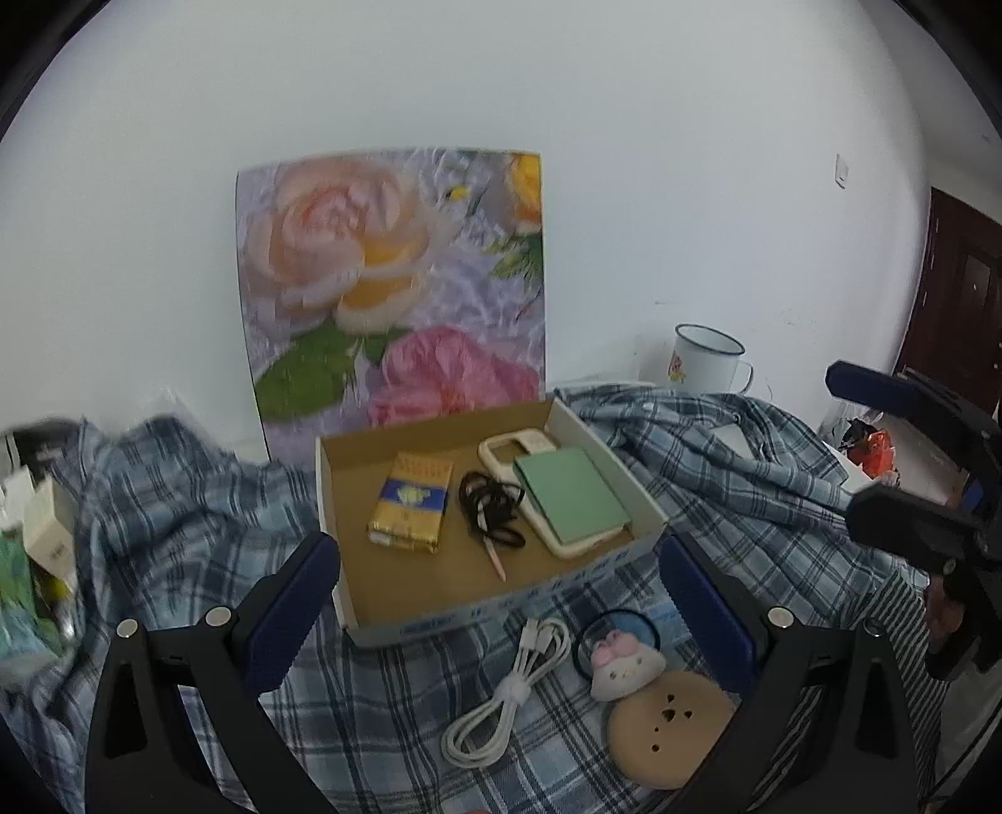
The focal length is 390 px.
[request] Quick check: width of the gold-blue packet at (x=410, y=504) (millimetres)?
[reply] 53 mm
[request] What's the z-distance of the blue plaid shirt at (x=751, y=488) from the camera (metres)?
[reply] 0.322 m
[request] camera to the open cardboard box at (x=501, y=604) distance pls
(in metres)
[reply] 0.220 m
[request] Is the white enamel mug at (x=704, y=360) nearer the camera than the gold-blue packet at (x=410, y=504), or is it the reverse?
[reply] The gold-blue packet
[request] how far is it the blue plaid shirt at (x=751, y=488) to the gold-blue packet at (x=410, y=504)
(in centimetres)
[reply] 32.2 cm
